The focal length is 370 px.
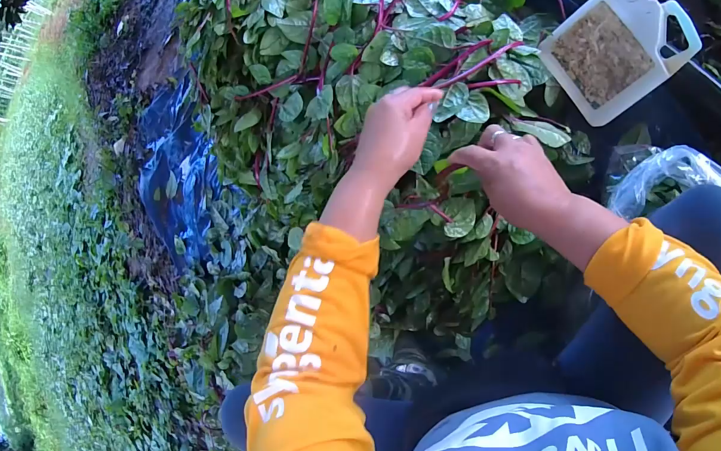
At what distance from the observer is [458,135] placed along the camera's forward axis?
502mm

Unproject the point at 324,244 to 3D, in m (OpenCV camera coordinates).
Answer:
(-0.035, 0.018, 0.352)

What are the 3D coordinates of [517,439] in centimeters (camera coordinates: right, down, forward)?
(12.0, 17.7, 24.1)

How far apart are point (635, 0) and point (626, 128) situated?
0.868 feet

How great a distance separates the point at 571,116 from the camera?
0.614 metres

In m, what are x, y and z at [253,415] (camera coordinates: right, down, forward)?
(-0.102, 0.167, 0.286)

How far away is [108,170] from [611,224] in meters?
1.976

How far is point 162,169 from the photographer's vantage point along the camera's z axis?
1.349 metres

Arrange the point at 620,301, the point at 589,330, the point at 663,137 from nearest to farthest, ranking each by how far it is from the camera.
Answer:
1. the point at 620,301
2. the point at 589,330
3. the point at 663,137

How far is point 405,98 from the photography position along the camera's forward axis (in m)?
0.388

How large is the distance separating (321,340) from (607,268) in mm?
268

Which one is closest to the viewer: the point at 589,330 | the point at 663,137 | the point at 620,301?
the point at 620,301

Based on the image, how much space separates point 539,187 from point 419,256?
36.2 centimetres

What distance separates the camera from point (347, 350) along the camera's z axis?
1.109 feet

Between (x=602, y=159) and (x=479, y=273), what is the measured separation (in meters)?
0.341

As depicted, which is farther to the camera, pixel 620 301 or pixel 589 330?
pixel 589 330

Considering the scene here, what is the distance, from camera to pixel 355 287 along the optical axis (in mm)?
349

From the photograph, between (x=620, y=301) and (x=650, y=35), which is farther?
(x=650, y=35)

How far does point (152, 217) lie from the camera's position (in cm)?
137.9

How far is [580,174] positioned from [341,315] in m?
0.552

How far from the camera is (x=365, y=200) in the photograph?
0.368 m

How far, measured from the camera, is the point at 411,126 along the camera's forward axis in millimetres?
382
